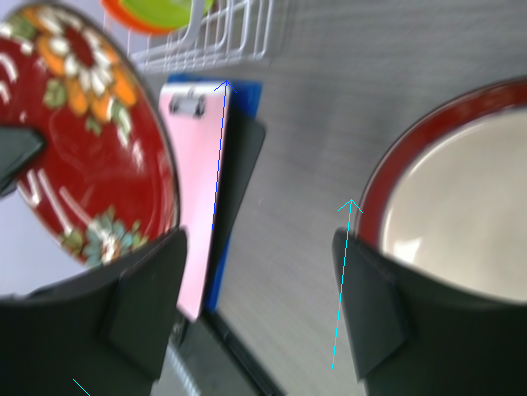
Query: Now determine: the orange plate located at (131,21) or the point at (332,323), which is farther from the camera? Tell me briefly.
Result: Looks like the orange plate located at (131,21).
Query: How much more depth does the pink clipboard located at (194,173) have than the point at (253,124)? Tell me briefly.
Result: 0.072 m.
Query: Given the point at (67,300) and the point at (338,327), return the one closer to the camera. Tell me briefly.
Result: the point at (67,300)
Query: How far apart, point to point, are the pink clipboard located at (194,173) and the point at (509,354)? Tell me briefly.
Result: About 0.435 m, straight-line.
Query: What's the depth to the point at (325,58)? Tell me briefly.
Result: Maybe 0.304 m.
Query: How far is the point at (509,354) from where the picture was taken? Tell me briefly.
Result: Looks like 0.048 m.
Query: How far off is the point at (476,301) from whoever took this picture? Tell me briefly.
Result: I'd say 0.068 m.
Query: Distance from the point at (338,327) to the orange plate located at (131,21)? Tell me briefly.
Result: roughly 0.485 m
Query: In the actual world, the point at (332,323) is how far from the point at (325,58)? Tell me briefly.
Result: About 0.245 m.
